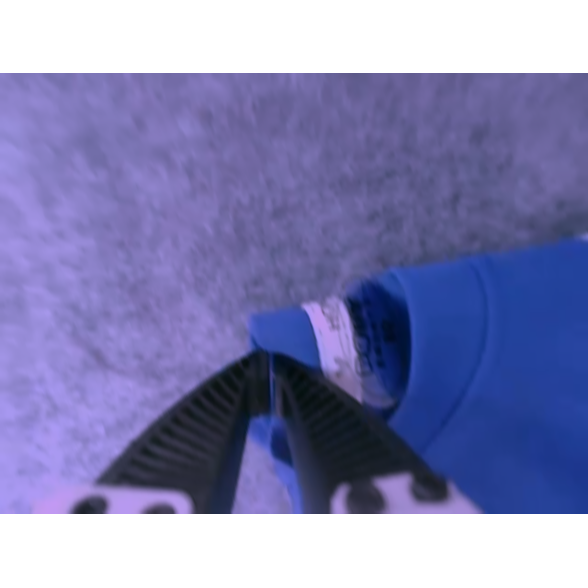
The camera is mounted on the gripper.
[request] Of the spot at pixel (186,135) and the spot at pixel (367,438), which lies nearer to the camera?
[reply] The spot at pixel (367,438) is closer to the camera.
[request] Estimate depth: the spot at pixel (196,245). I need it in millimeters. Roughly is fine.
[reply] 125mm, roughly.
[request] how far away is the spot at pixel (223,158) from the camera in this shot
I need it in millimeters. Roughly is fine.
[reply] The depth is 118mm.
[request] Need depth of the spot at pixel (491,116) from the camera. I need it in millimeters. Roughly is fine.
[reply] Roughly 113mm.
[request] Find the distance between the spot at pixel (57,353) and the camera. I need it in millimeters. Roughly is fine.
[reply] I'd say 137mm.
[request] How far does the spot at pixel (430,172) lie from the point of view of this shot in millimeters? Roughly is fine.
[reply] The depth is 118mm.
